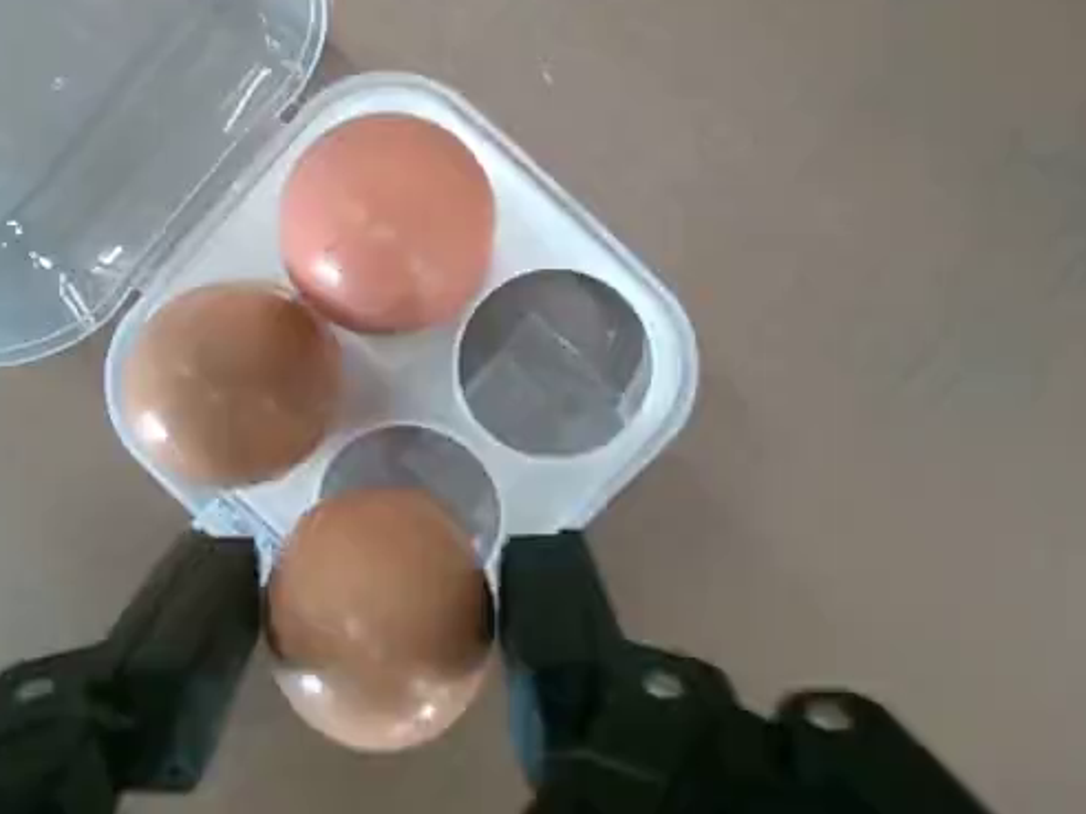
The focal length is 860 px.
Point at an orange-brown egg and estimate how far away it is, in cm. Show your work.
Position in the image: (232, 376)
Endpoints: (122, 384), (338, 384)
Size in pixels = 338 − 122 = 216 px
Physical size ≈ 4.2 cm
Distance from the camera = focal length × physical size / size in pixels = 860 × 4.2 / 216 = 16.7 cm
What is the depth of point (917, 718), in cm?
21.9
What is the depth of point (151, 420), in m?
0.16
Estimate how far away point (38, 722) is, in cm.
8.8
